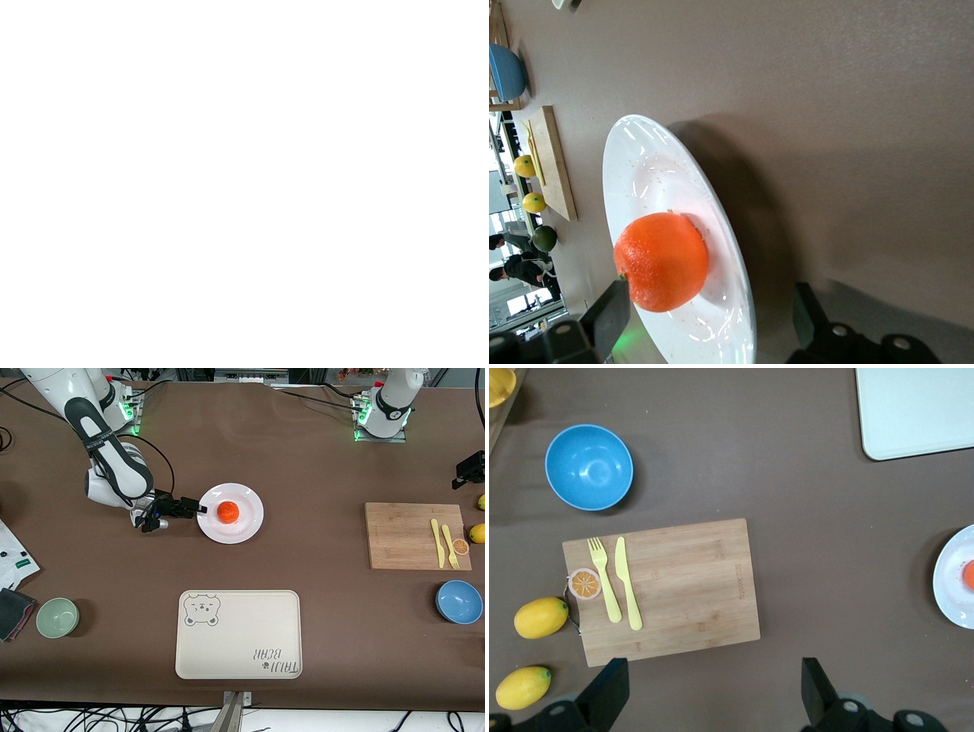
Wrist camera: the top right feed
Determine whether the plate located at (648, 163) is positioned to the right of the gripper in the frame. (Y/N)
N
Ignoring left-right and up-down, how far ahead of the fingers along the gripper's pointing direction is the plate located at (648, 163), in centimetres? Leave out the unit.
9.5
